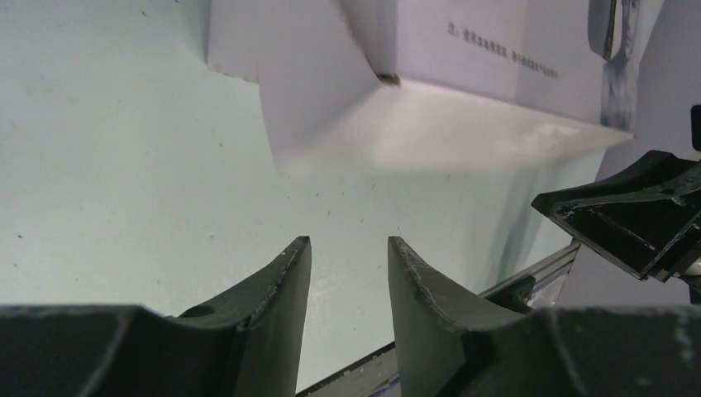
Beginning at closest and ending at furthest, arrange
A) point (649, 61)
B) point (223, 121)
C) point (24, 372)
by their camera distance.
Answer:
1. point (24, 372)
2. point (223, 121)
3. point (649, 61)

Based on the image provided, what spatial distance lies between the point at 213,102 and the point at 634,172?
333 millimetres

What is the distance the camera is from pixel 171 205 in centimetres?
18.5

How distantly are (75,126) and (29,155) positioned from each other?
2.0 centimetres

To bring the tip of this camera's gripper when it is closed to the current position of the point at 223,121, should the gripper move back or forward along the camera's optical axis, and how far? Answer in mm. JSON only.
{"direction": "forward", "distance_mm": 38}

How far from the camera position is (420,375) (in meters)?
0.077

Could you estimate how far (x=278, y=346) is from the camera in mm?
81

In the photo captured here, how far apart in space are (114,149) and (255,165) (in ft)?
0.229

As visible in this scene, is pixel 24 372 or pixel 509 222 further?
pixel 509 222

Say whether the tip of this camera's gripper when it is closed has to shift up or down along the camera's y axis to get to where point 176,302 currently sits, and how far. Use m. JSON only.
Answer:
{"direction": "down", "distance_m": 0.041}

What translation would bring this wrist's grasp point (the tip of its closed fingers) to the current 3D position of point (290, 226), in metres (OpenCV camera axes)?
(-0.040, -0.001, 0.091)

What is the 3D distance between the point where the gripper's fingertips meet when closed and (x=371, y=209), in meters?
0.139

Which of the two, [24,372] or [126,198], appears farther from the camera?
[126,198]

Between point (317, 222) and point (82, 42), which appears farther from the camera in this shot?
point (317, 222)

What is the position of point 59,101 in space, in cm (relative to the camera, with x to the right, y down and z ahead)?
(-11.9, -3.9, 14.2)

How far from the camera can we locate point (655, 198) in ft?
0.857

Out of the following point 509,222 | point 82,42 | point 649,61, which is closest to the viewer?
point 82,42

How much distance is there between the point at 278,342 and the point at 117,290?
0.481 ft

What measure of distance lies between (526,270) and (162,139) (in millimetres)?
571

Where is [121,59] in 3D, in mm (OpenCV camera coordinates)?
(-99, -59, 150)

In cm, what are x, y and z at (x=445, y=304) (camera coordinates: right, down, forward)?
(2.0, 2.3, 7.6)

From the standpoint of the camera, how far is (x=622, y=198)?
265mm

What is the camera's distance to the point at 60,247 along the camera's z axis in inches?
6.29

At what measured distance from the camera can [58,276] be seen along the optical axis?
163mm

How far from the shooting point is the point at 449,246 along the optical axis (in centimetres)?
38.9

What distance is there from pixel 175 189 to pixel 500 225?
392 mm

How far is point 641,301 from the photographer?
0.661 m
